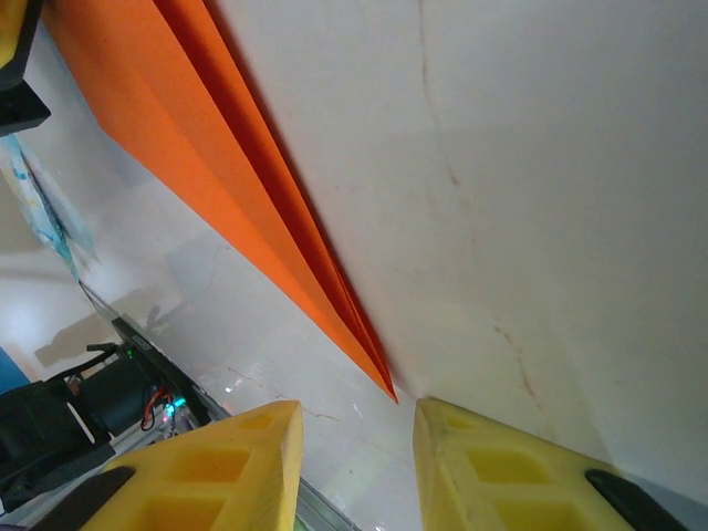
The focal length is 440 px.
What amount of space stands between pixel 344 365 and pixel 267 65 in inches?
2.90

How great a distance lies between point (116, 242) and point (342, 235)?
22.9 centimetres

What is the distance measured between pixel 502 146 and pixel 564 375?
1.32 inches

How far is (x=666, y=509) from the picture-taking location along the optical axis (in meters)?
0.060

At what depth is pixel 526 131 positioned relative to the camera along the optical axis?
0.047 meters

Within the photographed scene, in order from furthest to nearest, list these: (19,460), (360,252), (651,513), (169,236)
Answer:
(19,460) → (169,236) → (360,252) → (651,513)

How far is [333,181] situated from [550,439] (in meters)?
0.056

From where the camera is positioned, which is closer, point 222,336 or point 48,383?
point 222,336

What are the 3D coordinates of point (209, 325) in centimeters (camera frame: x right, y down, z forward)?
(-6.6, 2.8, 20.0)

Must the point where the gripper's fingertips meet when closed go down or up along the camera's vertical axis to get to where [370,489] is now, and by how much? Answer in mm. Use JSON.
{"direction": "down", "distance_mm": 47}

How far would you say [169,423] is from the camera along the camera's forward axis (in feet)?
1.381

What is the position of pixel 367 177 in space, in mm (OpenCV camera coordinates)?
(3, -14, 69)

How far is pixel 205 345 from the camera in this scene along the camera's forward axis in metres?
0.231

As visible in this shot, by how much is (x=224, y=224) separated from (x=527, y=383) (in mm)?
84

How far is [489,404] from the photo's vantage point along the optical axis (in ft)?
0.252

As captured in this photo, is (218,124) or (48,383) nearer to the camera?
(218,124)

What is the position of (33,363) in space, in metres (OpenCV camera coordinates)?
(-0.468, 0.144, 0.632)

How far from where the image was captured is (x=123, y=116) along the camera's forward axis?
130 millimetres

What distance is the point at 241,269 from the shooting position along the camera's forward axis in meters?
0.131

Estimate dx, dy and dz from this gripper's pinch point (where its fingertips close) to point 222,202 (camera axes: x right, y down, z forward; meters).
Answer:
(-0.034, -0.049, 0.016)

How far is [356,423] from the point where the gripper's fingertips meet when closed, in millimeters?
39

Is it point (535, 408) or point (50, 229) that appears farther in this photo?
point (50, 229)

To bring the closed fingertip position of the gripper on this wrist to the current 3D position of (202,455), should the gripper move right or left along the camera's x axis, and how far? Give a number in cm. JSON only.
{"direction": "left", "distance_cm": 2.6}

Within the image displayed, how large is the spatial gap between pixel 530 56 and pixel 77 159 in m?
0.237

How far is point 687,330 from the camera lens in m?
0.045

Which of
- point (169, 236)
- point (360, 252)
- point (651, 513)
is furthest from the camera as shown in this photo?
point (169, 236)

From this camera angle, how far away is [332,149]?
0.071m
